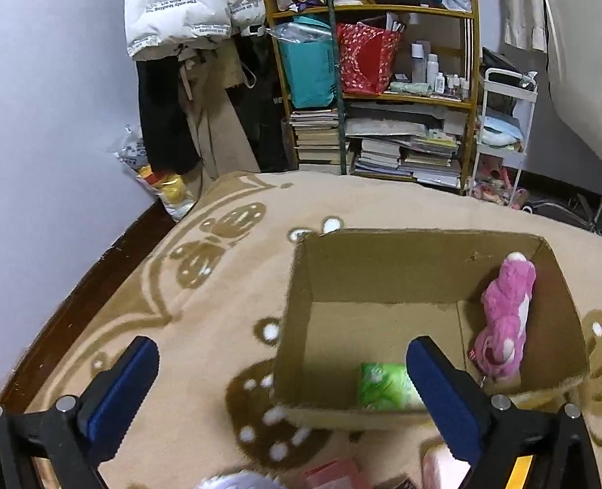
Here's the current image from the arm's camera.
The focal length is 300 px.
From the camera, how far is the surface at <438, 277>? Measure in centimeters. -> roughly 27.6 cm
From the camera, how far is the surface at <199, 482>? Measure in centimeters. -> roughly 19.8 cm
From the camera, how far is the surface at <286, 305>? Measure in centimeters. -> roughly 20.3 cm
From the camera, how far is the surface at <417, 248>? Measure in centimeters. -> roughly 25.0 cm
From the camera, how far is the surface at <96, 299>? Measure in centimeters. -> roughly 99.2 cm
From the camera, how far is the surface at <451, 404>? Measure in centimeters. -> roughly 7.2 cm
